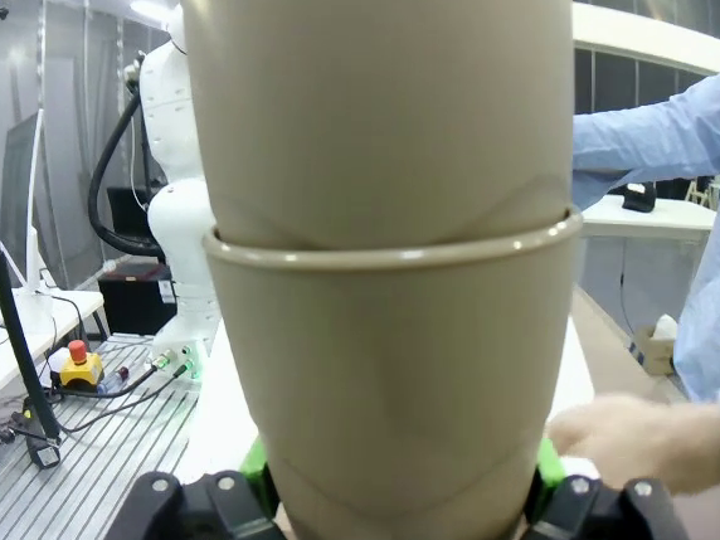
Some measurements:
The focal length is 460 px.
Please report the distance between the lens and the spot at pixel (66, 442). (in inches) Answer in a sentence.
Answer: Measured from the camera, the spot at pixel (66, 442) is 25.8 inches away.
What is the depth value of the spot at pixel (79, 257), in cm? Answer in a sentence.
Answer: Relative to the camera, the spot at pixel (79, 257) sits at a depth of 375.5 centimeters.
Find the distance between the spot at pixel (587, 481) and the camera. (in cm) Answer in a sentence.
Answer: Relative to the camera, the spot at pixel (587, 481) sits at a depth of 9.1 centimeters.
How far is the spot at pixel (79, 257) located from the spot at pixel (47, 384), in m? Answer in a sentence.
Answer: The actual distance between the spot at pixel (79, 257) and the spot at pixel (47, 384) is close to 3.594 meters.
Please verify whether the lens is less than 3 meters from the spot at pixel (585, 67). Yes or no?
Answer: No
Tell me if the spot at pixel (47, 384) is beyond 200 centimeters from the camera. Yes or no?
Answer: No
